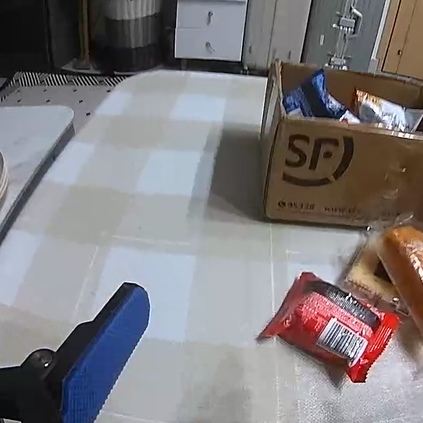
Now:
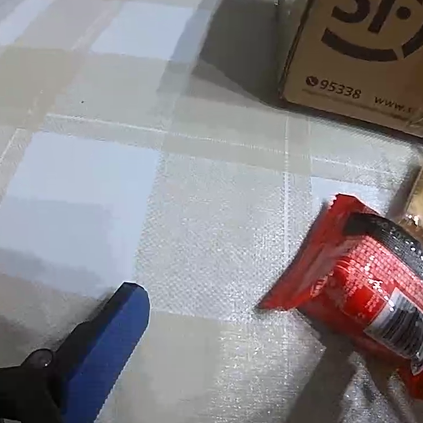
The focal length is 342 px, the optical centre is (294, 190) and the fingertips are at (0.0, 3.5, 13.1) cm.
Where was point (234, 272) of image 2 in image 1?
[244, 320]
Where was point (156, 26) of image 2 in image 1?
[175, 168]
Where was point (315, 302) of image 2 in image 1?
[288, 331]
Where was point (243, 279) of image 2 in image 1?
[249, 324]
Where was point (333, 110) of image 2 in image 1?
[300, 219]
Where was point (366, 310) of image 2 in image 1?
[314, 330]
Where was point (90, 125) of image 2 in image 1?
[145, 242]
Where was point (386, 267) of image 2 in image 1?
[325, 307]
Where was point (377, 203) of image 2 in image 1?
[330, 274]
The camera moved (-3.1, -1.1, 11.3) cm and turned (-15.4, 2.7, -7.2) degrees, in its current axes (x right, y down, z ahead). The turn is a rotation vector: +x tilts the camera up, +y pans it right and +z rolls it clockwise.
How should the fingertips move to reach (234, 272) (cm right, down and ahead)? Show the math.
Same point in image 1: (244, 320)
Lens distortion: too large to triangulate
Estimated depth ≈ 14.0 cm
Right of the camera = (x - centre x) × depth / focal length = (234 - 294) × 14.0 / 342 = -2.5 cm
Down from the camera = (y - centre y) × depth / focal length = (272 - 190) × 14.0 / 342 = 3.4 cm
Offset = (right, down, depth) - fingertips = (-2.5, 3.4, 14.0) - (0.0, 3.5, 13.1) = (-2.5, -0.1, 0.9) cm
Between the fingers? maybe
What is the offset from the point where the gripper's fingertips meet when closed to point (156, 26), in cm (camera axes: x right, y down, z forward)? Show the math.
Same point in image 1: (175, 168)
Lens distortion: too large to triangulate
Estimated depth ≈ 22.3 cm
Right of the camera ≈ -10.5 cm
Down from the camera ≈ -12.4 cm
Offset = (right, down, depth) - fingertips = (-10.5, -12.4, 22.3) - (0.0, 3.5, 13.1) = (-10.5, -15.9, 9.2) cm
Between the fingers? no
